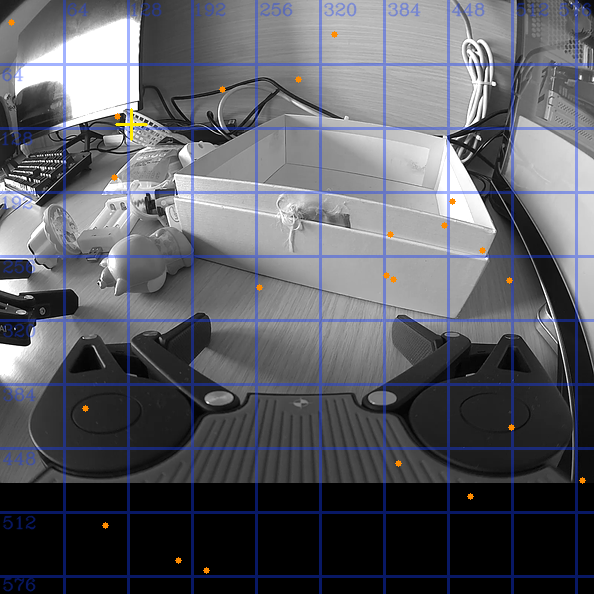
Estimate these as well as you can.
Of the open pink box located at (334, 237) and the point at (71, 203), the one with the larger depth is the point at (71, 203).
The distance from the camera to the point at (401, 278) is fifteen centimetres.
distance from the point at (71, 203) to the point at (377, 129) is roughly forty-one centimetres
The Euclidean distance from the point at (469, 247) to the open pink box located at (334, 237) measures seven centimetres.
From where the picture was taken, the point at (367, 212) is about thirteen centimetres away.
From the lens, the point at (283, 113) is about forty-two centimetres away.
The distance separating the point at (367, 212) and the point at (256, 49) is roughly forty centimetres.
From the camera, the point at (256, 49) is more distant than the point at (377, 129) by nine centimetres.
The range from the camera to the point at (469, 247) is twelve centimetres.
